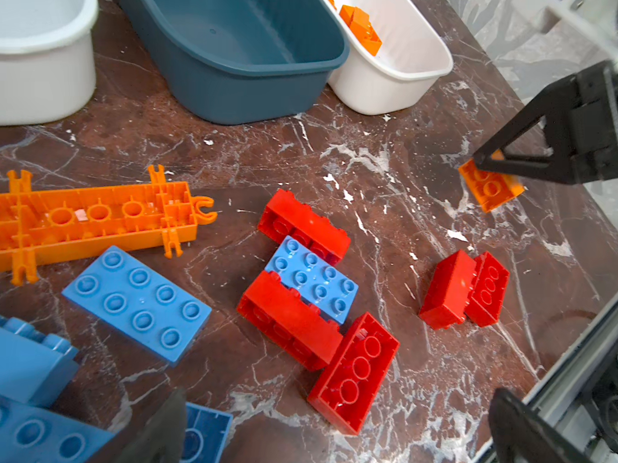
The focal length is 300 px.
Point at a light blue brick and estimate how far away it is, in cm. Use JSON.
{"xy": [309, 275], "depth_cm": 20.9}
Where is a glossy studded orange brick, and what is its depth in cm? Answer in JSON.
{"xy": [23, 230], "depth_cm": 15.1}
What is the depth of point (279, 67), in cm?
22.2
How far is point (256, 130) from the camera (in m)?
0.276
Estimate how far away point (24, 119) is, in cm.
18.4
